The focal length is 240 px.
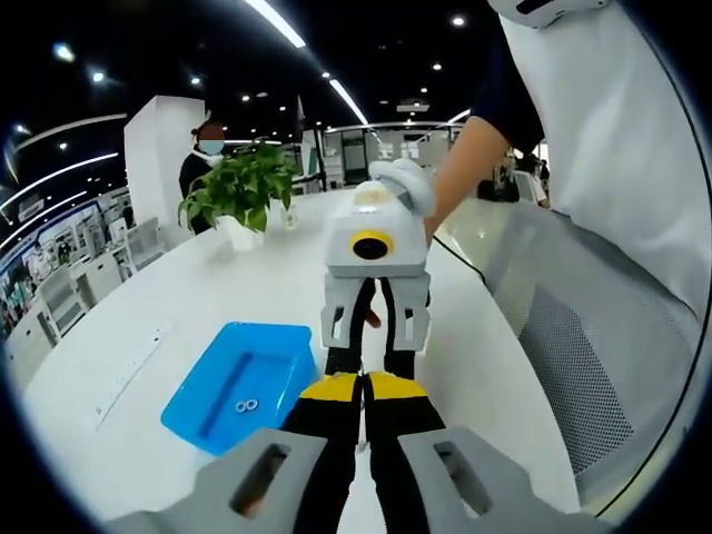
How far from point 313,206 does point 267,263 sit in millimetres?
749

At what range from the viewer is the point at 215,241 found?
0.843m

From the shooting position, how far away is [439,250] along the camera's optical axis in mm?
534

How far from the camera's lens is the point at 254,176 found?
1.764 ft

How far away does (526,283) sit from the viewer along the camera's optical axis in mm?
306

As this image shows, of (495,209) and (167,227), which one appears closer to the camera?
(167,227)

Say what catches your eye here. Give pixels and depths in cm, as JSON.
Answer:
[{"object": "potted plant", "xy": [239, 193], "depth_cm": 55.8}]

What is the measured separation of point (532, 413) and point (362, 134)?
589.8 centimetres

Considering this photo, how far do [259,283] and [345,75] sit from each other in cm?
430.9

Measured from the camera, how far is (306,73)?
2.842m

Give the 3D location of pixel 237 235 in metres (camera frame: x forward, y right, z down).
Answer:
(0.663, -0.387, -0.102)

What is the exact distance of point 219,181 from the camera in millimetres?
543

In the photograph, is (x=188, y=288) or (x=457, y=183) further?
(x=188, y=288)

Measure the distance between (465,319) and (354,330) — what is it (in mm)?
204

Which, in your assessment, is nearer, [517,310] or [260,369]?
[260,369]

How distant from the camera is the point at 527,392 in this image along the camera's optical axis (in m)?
0.177

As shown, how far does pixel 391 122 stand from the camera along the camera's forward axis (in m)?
4.915

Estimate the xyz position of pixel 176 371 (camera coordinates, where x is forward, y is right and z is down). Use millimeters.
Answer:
(238, -269, 151)
